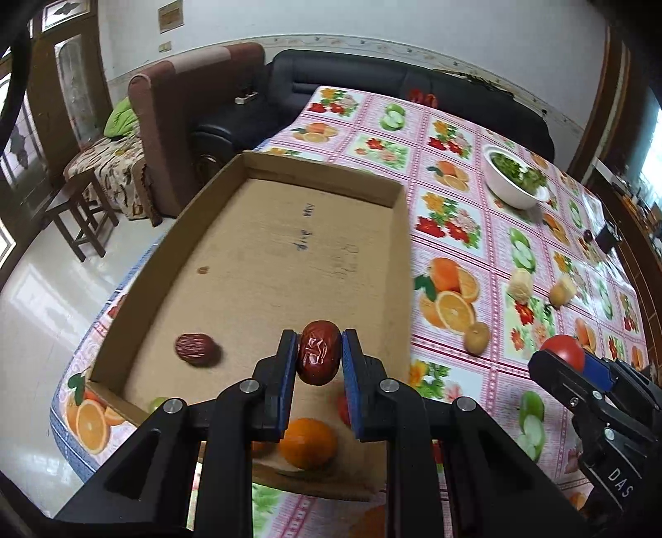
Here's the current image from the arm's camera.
**Question:** is point 279,458 closer than 9.7 cm to the camera
Answer yes or no.
**Answer:** No.

**Question:** In this picture, how far from the camera is point 370,425? Give it in cm.
**Answer:** 6.5 cm.

**Question:** Of point 351,246 and point 464,103, which one is farther from the camera?
**Answer:** Point 464,103.

**Question:** Roughly how far is point 169,215 from point 370,425 in the actual scene? Give it in cm.
**Answer:** 163.3 cm.

